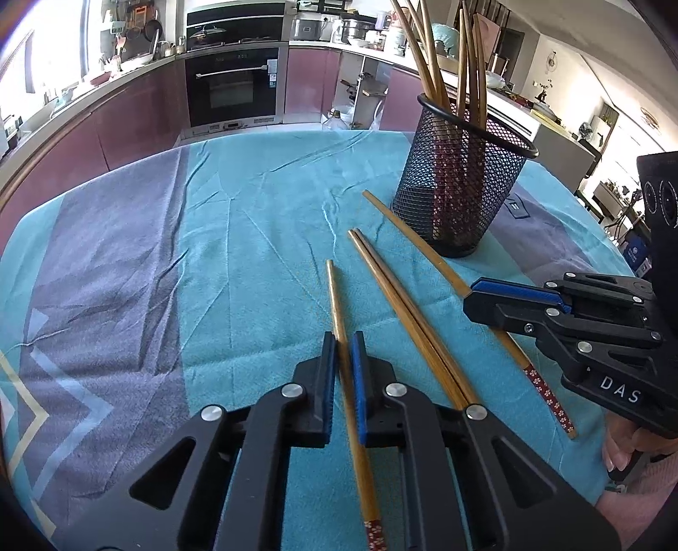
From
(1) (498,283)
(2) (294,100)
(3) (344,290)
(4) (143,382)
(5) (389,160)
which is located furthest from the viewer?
(2) (294,100)

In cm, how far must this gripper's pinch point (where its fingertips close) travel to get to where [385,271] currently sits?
5.4

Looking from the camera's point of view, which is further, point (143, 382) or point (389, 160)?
point (389, 160)

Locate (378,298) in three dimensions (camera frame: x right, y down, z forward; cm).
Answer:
(2.1, 1.4, 15.1)

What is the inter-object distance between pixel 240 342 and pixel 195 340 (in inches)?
0.98

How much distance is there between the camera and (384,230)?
189 millimetres

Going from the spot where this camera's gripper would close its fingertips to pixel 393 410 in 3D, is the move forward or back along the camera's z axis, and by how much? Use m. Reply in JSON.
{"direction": "back", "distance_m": 0.058}

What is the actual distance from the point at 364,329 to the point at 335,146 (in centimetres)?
20.4

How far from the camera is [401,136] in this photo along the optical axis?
293 millimetres

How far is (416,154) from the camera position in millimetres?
154

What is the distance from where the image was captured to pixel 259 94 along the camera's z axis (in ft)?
5.593

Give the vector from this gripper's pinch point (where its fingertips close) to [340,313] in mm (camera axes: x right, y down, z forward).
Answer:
(0, -13, 9)

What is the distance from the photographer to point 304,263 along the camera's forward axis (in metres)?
0.159

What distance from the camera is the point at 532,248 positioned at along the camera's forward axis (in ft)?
0.690

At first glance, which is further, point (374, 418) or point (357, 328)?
point (357, 328)

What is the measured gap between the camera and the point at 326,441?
6.7 centimetres

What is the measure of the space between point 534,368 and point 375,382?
0.124 m

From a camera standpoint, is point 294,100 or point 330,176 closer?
point 330,176

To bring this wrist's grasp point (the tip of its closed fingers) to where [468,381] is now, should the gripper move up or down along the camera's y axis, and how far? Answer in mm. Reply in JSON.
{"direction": "down", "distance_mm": 24}

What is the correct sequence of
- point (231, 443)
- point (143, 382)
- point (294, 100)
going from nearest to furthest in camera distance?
point (231, 443) < point (143, 382) < point (294, 100)

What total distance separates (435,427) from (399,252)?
0.430ft

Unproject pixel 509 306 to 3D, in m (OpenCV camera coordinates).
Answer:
(0.082, 0.016, 0.108)

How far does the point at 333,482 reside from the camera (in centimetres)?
8.7

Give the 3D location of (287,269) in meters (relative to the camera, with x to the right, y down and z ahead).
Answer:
(-0.032, -0.002, 0.155)

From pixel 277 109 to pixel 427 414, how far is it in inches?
93.75

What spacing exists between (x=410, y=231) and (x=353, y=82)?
1830 mm

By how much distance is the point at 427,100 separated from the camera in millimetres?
127
